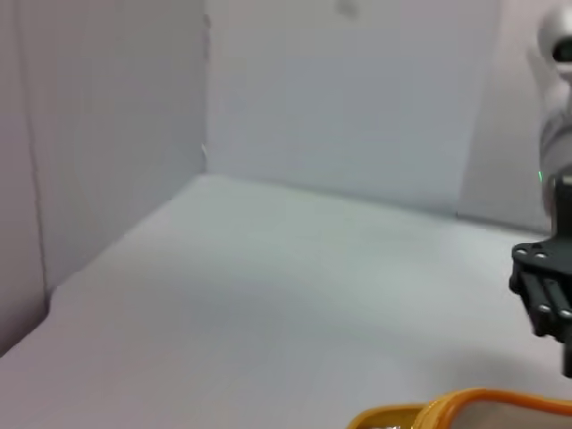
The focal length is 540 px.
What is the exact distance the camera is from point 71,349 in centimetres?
47.5

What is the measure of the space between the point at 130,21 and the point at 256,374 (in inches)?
16.40

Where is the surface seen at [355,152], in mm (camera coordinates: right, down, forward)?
(116, -100, 842)

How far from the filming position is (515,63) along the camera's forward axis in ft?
2.477

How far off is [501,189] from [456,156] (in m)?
0.083

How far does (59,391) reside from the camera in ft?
1.409

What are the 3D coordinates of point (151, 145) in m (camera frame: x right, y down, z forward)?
(-0.167, -0.094, 0.710)

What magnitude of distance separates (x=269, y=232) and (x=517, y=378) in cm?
34.2

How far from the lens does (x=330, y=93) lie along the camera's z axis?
0.820 m

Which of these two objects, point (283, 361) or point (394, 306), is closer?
point (283, 361)

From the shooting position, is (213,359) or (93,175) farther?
(93,175)

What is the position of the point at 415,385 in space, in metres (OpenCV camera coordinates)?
(0.117, 0.147, 0.476)

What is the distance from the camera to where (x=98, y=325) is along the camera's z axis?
50.8 cm

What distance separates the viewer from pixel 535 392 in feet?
1.583

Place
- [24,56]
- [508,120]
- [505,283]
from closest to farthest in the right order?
1. [24,56]
2. [505,283]
3. [508,120]

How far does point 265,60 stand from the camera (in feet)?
2.701

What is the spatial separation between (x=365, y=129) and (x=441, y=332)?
14.76 inches

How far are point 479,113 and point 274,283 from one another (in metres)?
0.412

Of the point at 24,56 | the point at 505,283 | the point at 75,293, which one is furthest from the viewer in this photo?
the point at 505,283

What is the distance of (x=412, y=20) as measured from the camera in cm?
76.6

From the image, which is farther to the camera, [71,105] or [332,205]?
[332,205]

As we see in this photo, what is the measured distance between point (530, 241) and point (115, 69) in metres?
0.593

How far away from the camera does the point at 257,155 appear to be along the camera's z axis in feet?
2.870
